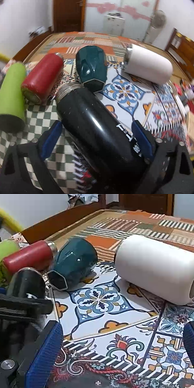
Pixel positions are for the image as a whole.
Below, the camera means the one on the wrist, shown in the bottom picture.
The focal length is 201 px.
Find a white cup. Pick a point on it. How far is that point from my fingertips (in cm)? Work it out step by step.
Where the fingertips would meet: at (123, 330), depth: about 12.9 cm
White cup: at (160, 270), depth: about 28.3 cm
Ahead = object depth - fingertip depth = 28.3 - 12.9 = 15.4 cm
Right of the fingertips: about 5.4 cm
Down from the fingertips: about -4.2 cm
Straight-line distance = sqrt(ahead^2 + right^2 + down^2) = sqrt(15.4^2 + 5.4^2 + (-4.2)^2) = 16.9 cm
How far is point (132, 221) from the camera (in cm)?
126.0
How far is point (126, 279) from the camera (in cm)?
34.6
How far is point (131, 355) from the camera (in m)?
0.23
